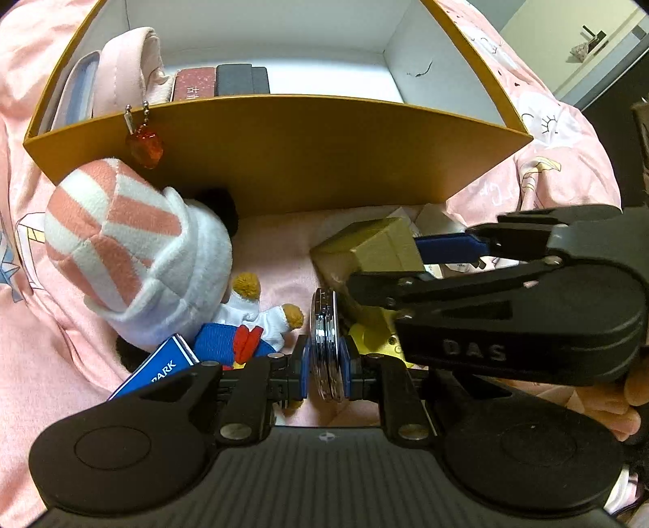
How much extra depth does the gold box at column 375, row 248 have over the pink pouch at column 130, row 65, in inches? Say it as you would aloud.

three inches

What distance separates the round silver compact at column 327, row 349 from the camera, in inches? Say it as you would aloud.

five inches

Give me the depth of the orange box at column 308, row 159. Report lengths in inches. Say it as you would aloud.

six inches

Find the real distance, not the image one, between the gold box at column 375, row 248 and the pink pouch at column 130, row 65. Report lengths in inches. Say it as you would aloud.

six inches

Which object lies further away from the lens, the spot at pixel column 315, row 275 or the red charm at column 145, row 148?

the spot at pixel column 315, row 275

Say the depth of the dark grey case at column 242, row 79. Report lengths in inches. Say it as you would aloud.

six inches

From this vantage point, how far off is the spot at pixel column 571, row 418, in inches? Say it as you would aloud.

two inches

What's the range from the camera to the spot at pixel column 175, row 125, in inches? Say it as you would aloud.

four inches

